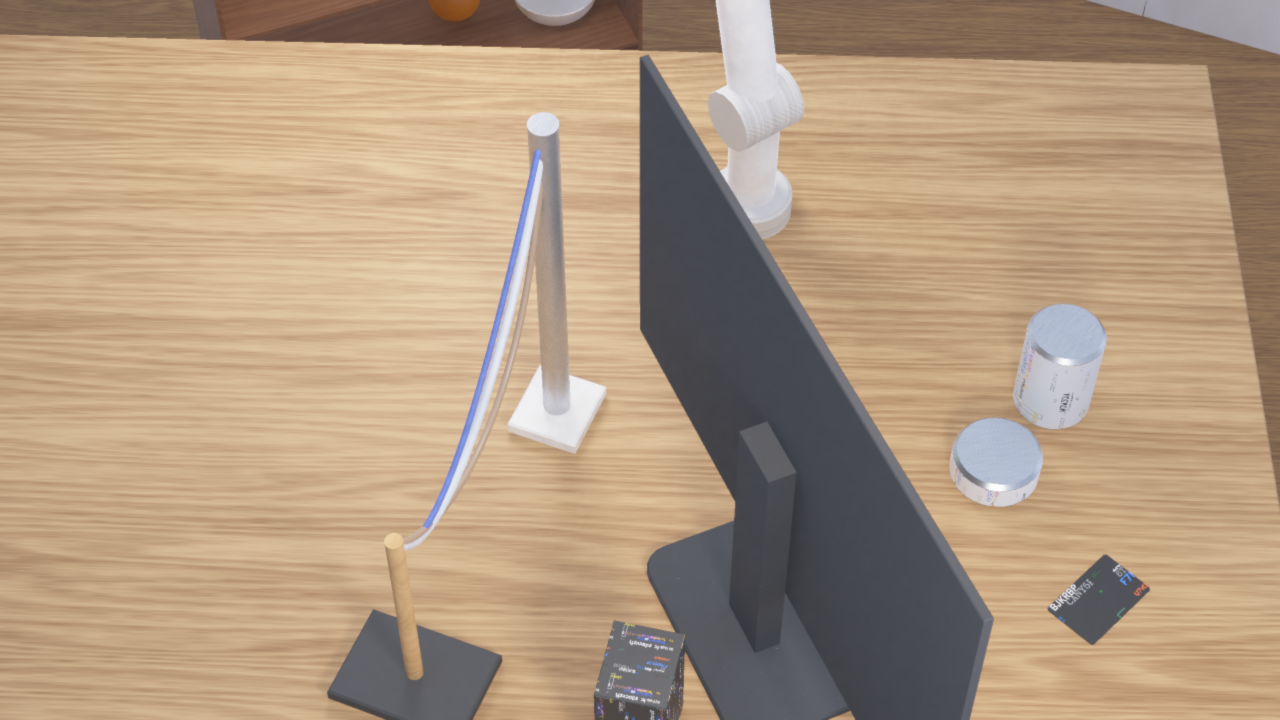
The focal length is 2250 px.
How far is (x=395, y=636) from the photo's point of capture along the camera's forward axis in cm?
201.8

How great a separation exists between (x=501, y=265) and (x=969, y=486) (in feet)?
1.76

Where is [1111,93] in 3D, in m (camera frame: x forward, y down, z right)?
(2.450, -0.290, 0.513)

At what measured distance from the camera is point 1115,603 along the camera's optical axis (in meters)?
2.06

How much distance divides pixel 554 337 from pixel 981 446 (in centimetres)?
41.6

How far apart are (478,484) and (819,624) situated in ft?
1.33

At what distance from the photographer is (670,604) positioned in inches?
80.48

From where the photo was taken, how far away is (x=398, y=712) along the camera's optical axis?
77.62 inches

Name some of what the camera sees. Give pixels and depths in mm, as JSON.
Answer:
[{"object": "card", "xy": [1098, 599], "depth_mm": 2058}, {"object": "box", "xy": [641, 675], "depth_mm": 1871}]

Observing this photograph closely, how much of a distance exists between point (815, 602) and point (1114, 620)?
33.1 centimetres

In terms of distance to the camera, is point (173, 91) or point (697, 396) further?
point (173, 91)

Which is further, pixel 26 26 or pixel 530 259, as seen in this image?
pixel 26 26

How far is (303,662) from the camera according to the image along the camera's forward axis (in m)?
2.02

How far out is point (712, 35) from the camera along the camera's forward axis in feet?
12.31

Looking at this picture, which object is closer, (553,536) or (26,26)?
(553,536)

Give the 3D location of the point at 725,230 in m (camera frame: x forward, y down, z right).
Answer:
(1.780, -0.102, 0.068)

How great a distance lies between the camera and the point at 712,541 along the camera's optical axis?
2.09 meters

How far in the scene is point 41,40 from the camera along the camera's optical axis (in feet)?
8.20
